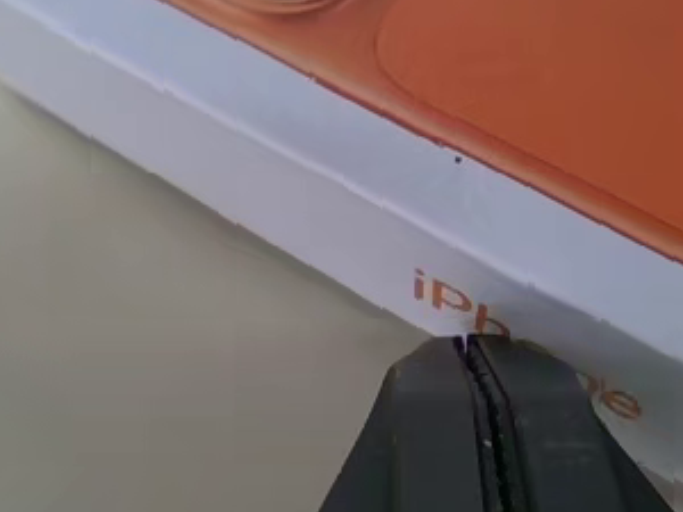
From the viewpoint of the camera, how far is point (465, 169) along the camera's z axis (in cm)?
9.3

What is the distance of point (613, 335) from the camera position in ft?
0.280

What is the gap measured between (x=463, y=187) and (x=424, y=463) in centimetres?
3.4

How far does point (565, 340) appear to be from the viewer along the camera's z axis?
90 millimetres

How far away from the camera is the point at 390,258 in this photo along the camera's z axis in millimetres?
99

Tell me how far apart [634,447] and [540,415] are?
31 mm

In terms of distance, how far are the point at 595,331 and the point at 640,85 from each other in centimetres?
3.0

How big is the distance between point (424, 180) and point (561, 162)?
0.048ft

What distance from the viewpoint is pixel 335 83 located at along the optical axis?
100mm

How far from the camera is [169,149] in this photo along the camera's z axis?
0.113 m

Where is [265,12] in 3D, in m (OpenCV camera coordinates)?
(-0.009, -0.028, 0.105)

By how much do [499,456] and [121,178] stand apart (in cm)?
7.6

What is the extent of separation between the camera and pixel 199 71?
10.2 centimetres

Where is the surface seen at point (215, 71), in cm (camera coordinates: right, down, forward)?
(-1.4, -2.0, 10.2)

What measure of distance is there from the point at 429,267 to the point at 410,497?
34 mm

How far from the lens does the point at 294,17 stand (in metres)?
0.105

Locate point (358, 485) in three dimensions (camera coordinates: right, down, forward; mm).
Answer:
(1, 18, 68)

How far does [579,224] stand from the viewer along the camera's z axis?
0.090 m
